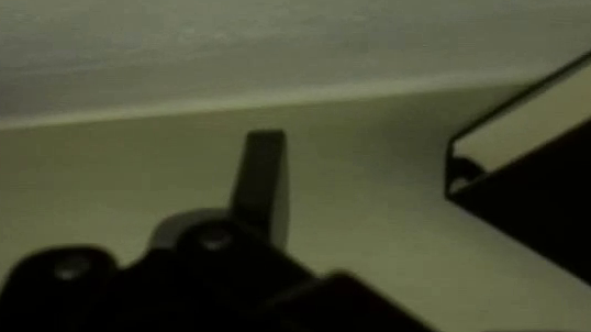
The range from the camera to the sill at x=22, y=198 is 22.3 centimetres.
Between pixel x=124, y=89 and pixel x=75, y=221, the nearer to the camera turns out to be pixel x=124, y=89.
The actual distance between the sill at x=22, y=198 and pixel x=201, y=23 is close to 7.1 centimetres.
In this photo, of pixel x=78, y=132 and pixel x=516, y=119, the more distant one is pixel x=78, y=132.
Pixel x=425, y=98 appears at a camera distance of 16.2 centimetres.
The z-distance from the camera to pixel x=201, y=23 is 19.7 centimetres.
